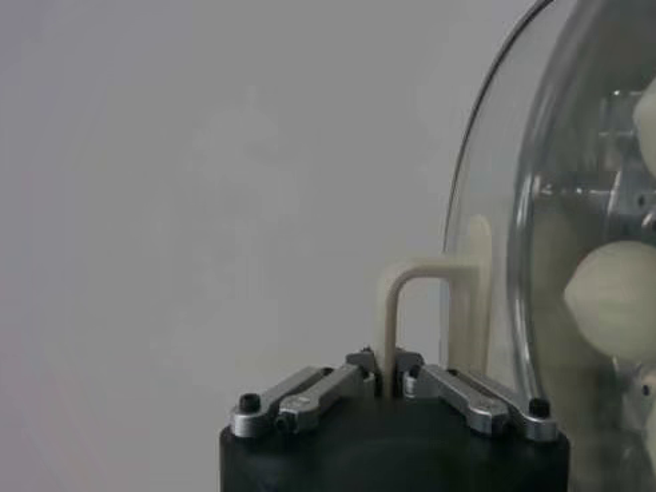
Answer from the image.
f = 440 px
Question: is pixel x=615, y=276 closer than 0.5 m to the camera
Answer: yes

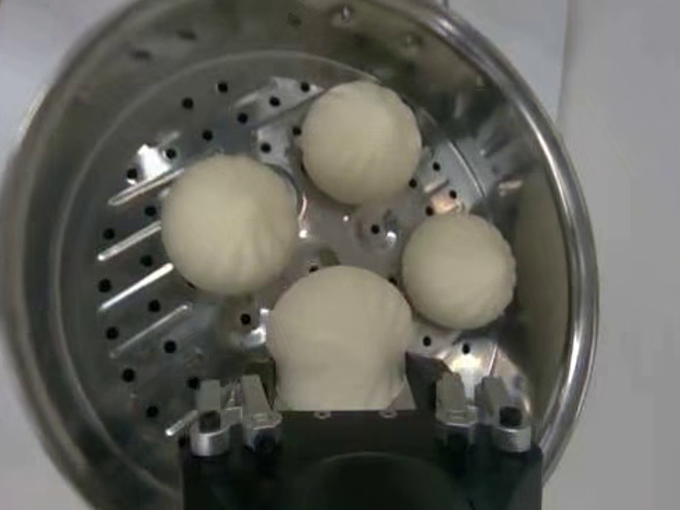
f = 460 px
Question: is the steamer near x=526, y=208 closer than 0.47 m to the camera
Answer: yes

